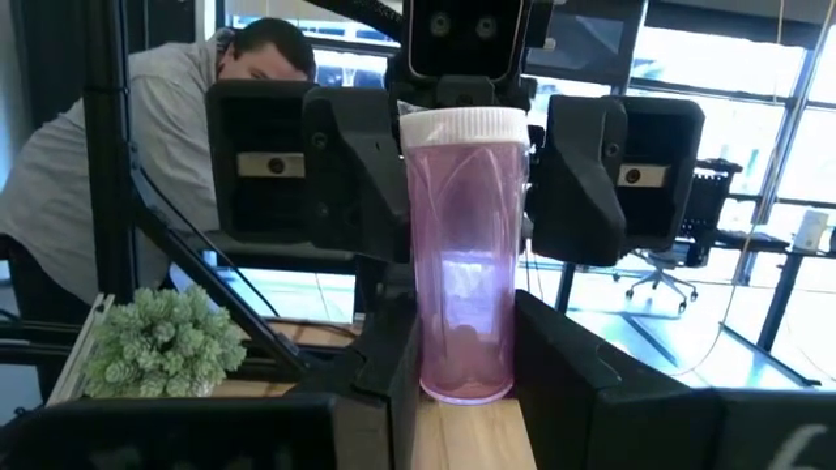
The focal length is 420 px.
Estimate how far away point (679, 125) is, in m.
0.16
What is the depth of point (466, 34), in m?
0.18
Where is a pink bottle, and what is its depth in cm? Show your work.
Location: (465, 142)
Endpoints: (462, 109), (486, 403)
Apparent span = √((486 - 462)² + (403 - 109)²) = 295 px
Actual span ≈ 6.5 cm
Depth = focal length × actual span / apparent span = 420 × 6.5 / 295 = 9.3 cm
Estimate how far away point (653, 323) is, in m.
3.09
